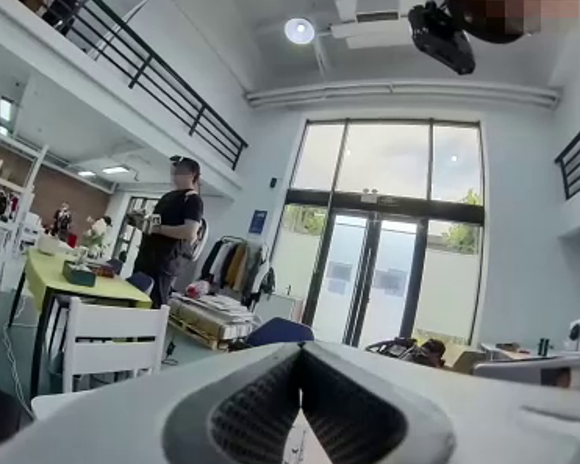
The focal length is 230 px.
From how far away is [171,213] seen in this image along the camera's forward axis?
1897 mm

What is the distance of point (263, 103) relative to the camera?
4960 mm

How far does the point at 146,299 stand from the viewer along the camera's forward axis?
1344 mm

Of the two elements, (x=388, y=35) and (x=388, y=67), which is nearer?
(x=388, y=35)

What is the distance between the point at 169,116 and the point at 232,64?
6.446 ft

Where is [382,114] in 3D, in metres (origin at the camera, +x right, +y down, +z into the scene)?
(1.789, -2.306, 4.154)

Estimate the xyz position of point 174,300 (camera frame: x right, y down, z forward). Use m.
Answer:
(-1.665, 0.987, 3.169)

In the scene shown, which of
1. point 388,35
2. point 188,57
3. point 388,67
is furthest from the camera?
point 388,67

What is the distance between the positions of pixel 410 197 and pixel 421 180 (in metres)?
0.395

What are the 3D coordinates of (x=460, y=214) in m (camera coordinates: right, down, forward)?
(2.664, -0.268, 3.199)

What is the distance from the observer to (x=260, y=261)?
3.806 meters

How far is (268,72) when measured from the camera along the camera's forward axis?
16.914 ft

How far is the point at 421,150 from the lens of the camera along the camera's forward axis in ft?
12.390

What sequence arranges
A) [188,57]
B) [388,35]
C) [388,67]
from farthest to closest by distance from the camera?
[388,67] > [188,57] > [388,35]

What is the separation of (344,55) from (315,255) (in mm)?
4110

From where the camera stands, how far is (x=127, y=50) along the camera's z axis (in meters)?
2.501

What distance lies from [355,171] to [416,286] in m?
2.287

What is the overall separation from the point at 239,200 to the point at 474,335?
463.3cm

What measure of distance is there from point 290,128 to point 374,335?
425.0 cm

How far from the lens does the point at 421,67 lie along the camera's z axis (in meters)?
3.620

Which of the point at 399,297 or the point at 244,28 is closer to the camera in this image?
the point at 399,297

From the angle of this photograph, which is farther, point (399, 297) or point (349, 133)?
point (349, 133)

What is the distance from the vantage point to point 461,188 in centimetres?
332.3
